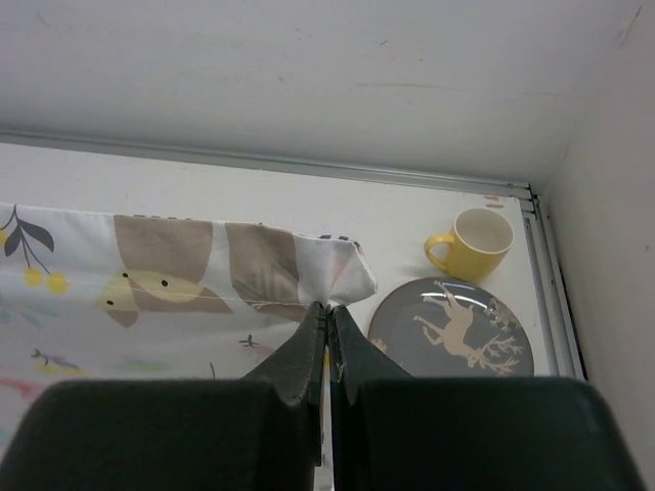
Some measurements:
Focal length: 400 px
In this photo, of pixel x=605, y=117 and pixel x=638, y=280, the more distant one is pixel x=605, y=117.
Between pixel x=627, y=227 and pixel x=469, y=59, the object deeper in the scene is pixel x=469, y=59.
In this image, the depth of the deer plate seen at x=450, y=329 is roughly 54.0 cm.
In this image, the depth of pixel x=515, y=198 is roughly 71.6 cm.
The image puts pixel x=98, y=93 at a depth of 73.5 cm.
